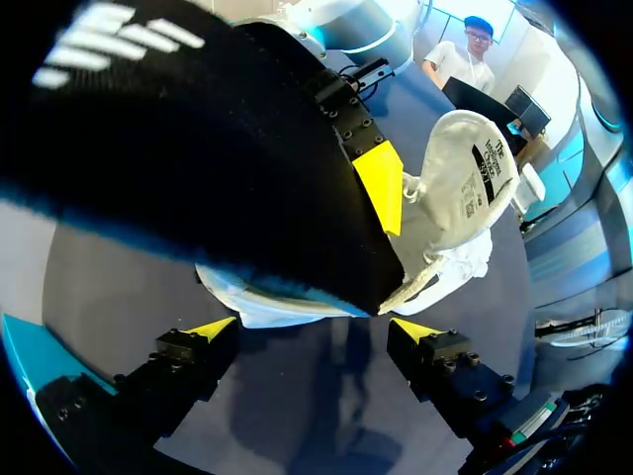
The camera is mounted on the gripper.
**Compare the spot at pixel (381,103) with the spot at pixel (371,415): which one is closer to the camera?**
Pretty sure it's the spot at pixel (371,415).

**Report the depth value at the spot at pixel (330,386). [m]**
About 0.160 m from the camera.

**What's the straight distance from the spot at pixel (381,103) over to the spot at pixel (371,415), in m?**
Straight line: 0.497 m.

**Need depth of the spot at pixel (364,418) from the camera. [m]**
The depth is 0.148 m.

